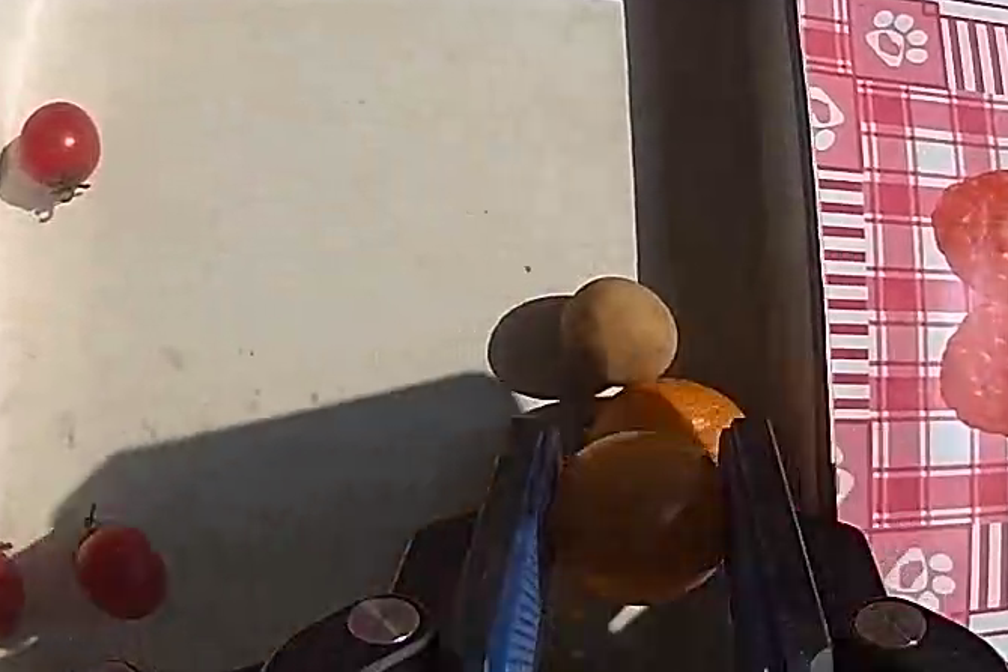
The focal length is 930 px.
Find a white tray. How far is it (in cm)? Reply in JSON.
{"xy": [385, 121], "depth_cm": 23.2}
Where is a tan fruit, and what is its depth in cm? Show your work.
Position in the image: (619, 331)
Edge pixels: (560, 338), (675, 322)
Apparent size = √((675 - 560)² + (338 - 322)²) = 116 px
True size ≈ 2.6 cm
Distance = focal length × true size / apparent size = 930 × 2.6 / 116 = 20.8 cm
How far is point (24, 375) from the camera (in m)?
0.197
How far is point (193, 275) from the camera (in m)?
0.212
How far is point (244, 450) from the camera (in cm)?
20.2
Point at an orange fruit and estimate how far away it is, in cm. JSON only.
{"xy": [635, 520], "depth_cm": 11.5}
